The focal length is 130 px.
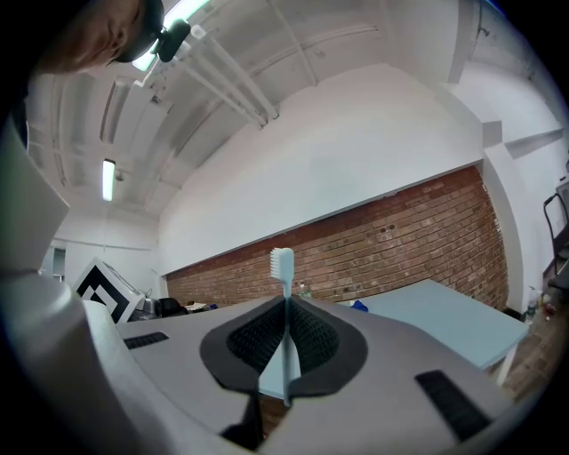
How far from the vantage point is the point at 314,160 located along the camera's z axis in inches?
41.78

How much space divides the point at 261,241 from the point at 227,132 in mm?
1724

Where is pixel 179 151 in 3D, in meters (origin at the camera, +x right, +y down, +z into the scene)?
(-1.760, -1.272, 1.665)

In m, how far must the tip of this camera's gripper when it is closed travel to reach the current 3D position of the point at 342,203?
0.937

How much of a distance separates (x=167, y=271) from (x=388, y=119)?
163.57 inches

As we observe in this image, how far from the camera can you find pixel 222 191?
1568 mm

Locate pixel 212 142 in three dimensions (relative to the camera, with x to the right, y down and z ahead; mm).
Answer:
(-1175, -1361, 1734)

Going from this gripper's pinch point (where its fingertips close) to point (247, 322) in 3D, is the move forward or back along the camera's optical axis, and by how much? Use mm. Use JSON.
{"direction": "back", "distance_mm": 42}

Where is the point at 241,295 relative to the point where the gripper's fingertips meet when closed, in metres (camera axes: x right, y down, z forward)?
(-0.511, 0.695, 1.286)

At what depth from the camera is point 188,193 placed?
211.3cm

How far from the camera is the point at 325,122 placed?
106.4 centimetres

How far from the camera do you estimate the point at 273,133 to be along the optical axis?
133.5 cm

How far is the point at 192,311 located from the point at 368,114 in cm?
268.8

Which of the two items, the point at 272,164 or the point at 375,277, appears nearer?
the point at 375,277

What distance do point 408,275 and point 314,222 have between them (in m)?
0.852

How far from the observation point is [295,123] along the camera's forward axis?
122.0 centimetres

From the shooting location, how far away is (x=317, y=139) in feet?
3.526

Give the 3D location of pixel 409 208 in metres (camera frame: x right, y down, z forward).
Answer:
(0.924, -0.160, 0.807)

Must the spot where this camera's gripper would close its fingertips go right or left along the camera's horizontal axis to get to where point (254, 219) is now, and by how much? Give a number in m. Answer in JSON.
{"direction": "left", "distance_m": 0.302}

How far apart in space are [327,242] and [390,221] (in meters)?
0.517

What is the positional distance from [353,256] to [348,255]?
0.135ft

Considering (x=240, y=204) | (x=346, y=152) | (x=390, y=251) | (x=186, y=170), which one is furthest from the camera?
(x=186, y=170)

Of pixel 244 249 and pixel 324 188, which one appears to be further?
pixel 244 249

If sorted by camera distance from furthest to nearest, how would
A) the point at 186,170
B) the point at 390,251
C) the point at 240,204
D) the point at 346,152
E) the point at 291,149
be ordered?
1. the point at 186,170
2. the point at 240,204
3. the point at 291,149
4. the point at 346,152
5. the point at 390,251

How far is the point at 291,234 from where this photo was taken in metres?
1.218

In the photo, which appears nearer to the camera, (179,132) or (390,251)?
(390,251)

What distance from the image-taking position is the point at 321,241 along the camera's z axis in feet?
3.577
